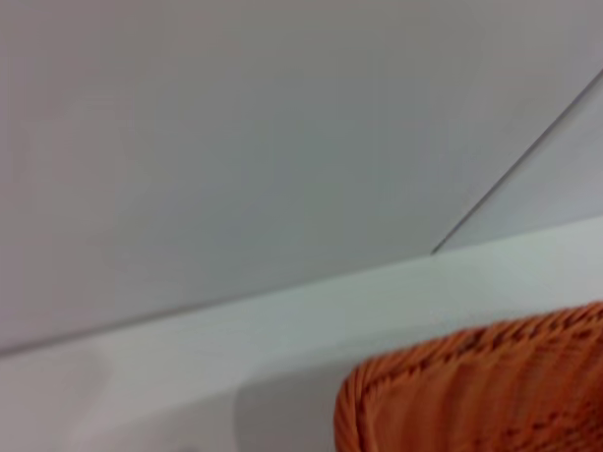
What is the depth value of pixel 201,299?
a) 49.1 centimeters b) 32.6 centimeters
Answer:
b)
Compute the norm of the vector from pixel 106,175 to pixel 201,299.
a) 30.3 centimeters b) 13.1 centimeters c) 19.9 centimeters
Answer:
b)
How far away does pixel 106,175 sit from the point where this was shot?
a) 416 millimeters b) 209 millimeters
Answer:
b)
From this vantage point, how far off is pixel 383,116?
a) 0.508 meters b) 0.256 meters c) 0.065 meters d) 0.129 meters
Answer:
b)
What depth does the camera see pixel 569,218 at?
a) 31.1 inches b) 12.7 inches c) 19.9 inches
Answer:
c)
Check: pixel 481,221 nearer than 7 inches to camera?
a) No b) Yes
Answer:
a)
